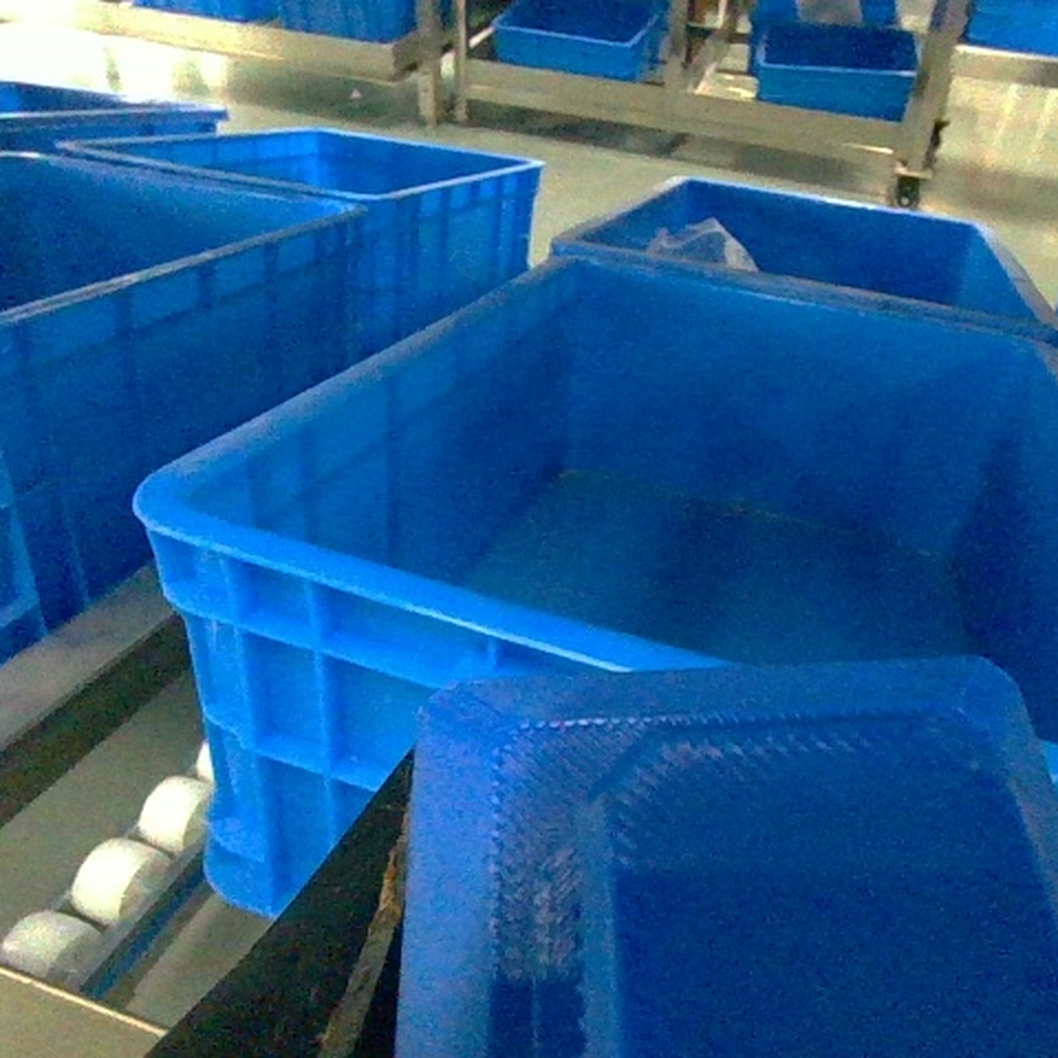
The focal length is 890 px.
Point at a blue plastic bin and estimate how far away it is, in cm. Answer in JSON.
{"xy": [911, 263], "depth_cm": 92.3}
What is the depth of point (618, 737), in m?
0.065
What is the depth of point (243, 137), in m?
0.939
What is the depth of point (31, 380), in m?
0.384
